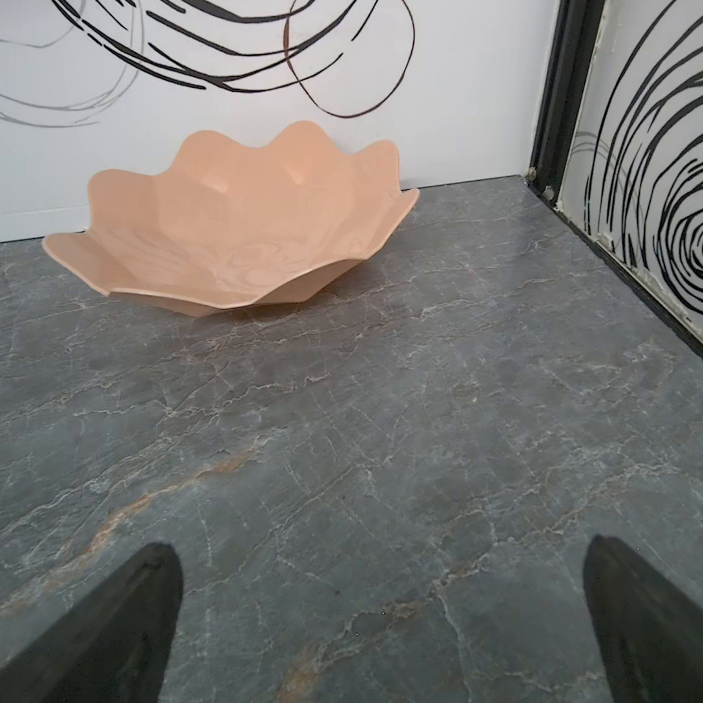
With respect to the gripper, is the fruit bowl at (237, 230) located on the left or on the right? Left, I think.
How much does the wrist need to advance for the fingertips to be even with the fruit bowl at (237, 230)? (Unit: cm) 31.6 centimeters in the pointing direction.
